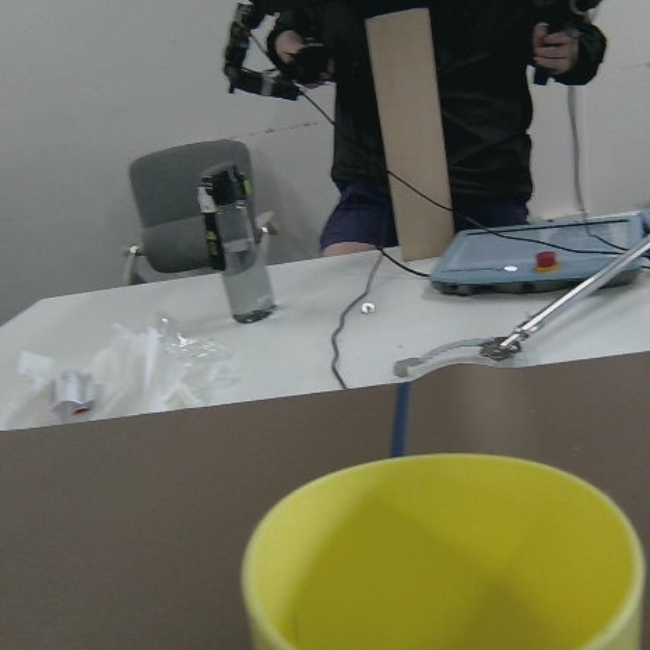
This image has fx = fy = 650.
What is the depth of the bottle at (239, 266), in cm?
85.0
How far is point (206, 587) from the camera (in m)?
0.380
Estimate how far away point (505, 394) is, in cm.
52.9
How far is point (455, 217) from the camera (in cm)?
102.4
